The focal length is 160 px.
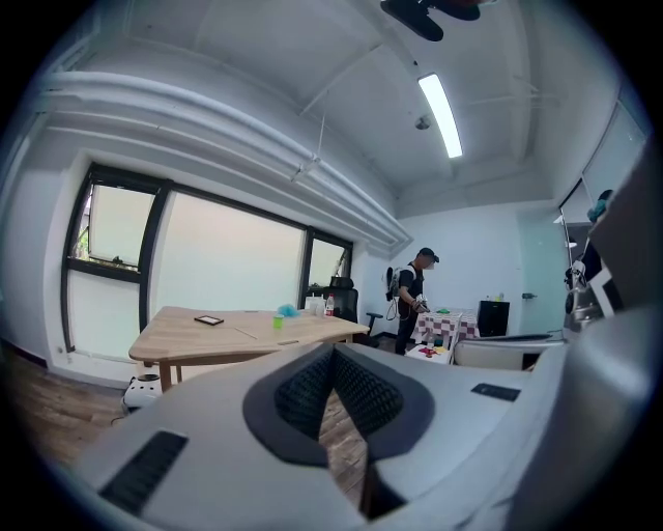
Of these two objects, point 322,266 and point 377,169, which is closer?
point 322,266

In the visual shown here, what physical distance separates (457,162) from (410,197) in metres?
1.203

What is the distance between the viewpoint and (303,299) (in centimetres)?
191.5

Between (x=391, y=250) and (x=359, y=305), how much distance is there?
149.4cm

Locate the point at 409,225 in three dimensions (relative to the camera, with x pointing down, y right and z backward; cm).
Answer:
(-78.9, 163.1, -298.8)

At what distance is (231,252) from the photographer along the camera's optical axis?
4.671 ft

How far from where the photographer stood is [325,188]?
1469 millimetres

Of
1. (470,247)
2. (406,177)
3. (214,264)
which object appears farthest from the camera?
(406,177)

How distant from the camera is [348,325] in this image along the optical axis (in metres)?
1.189

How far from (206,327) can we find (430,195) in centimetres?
382.1

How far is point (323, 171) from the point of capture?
47.73 inches

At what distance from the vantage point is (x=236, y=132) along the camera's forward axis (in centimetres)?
80.9

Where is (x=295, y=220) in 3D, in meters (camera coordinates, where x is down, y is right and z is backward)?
(-0.534, -0.433, -1.863)

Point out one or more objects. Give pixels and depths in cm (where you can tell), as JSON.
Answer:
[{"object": "person", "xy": [411, 299]}, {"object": "black office chair", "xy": [343, 300], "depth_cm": 198.0}, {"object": "pale wooden table", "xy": [197, 340], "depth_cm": 50.9}, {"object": "checked tablecloth", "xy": [443, 324], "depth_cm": 134.2}, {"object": "small green cup", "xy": [277, 324], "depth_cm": 91.9}, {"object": "flat dark rectangle", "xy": [208, 320], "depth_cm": 74.9}]

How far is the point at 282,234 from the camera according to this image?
1.839 meters

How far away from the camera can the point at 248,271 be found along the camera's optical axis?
154.3 cm

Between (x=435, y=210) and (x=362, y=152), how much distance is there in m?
1.765

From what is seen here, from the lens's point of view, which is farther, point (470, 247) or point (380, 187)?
point (380, 187)
